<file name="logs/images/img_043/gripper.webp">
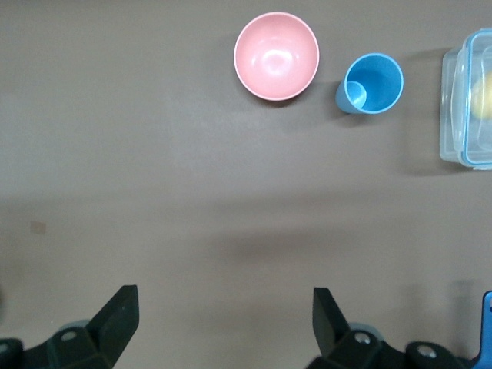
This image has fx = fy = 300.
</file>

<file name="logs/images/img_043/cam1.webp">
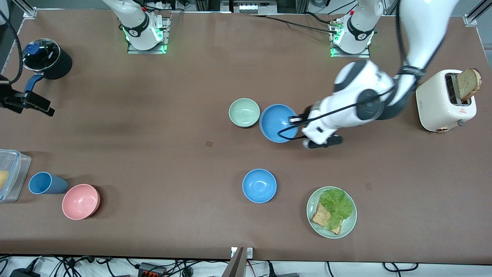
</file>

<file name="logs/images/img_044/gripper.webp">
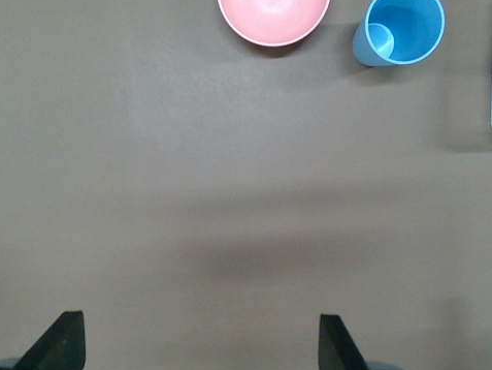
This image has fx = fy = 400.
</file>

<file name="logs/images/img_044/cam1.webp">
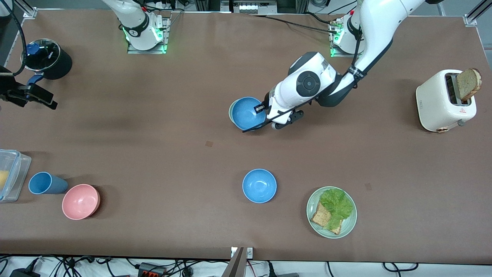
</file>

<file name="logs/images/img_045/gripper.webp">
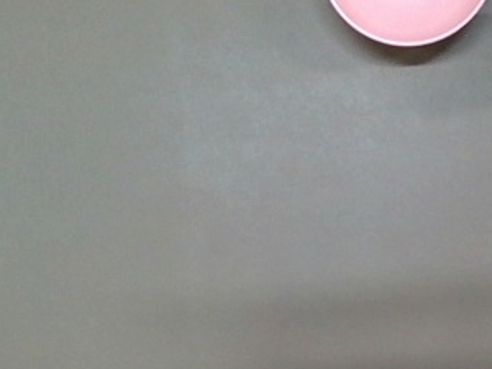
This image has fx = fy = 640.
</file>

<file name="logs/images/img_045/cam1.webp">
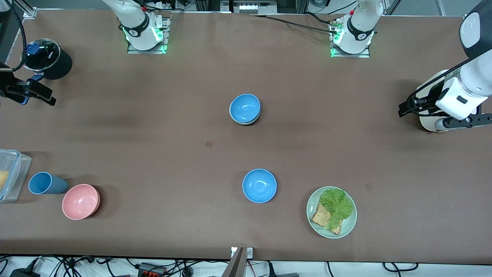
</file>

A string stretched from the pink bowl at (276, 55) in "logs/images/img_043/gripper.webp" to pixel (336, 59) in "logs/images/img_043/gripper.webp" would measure 4.2 in.
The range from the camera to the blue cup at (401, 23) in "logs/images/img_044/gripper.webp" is 19.4 in.
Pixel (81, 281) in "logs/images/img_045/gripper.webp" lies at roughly 23.1 in from the camera.
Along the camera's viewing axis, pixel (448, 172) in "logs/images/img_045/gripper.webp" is 20.9 in out.
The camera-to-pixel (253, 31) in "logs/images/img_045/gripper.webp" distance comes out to 22.1 in.
